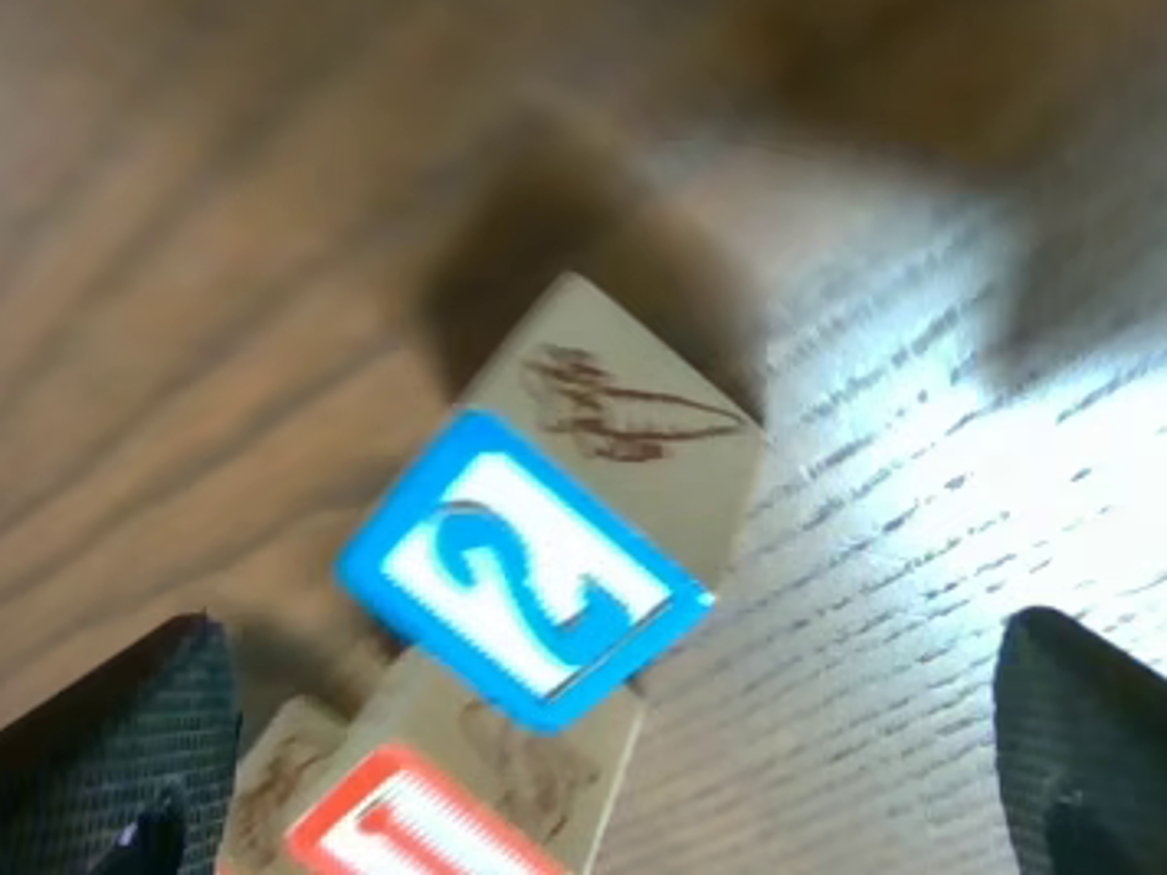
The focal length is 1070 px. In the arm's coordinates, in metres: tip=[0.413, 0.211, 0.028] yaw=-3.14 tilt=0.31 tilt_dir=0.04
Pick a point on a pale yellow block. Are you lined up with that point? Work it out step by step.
Pale yellow block: pixel (585, 381)
Going straight down, the gripper lands at: (625, 633)
Error right in the picture ≈ -0.009 m
Error up in the picture ≈ 0.018 m
Picture right, in the arm's axes = (cos(yaw), sin(yaw)) = (cos(-3.14), sin(-3.14)) = (-1.000, -0.002)
Picture up, in the arm's axes = (-sin(yaw), cos(yaw)) = (0.002, -1.000)
Move = error right × picture right + error up × picture up = -0.009 × (-1.000, -0.002) + 0.018 × (0.002, -1.000) = (0.009, -0.018) m
Goal = tip + move = (0.413, 0.211) + (0.009, -0.018) = (0.422, 0.193) m
Distance to move = √(0.009² + (-0.018)²) = 0.02012 m
Lined up (within 0.02 m)? 0.02012 ≥ 0.02, so no
